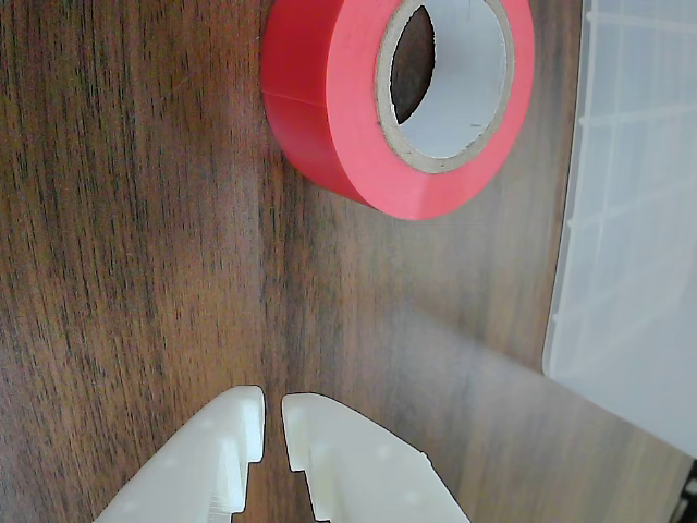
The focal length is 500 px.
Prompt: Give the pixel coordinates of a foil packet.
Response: foil packet not visible

Prompt: the depth at the spot at 170,48, in metres? No need to be exact. Number only.
Response: 0.12

Prompt: Of the spot at 190,340 and the spot at 48,356, which one is farther from the camera?
Response: spot at 190,340

Prompt: I want to know how far the tape near 328,104 is from the camera. In metres, please. No need to be exact. Number only.
Response: 0.12

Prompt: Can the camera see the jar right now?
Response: no

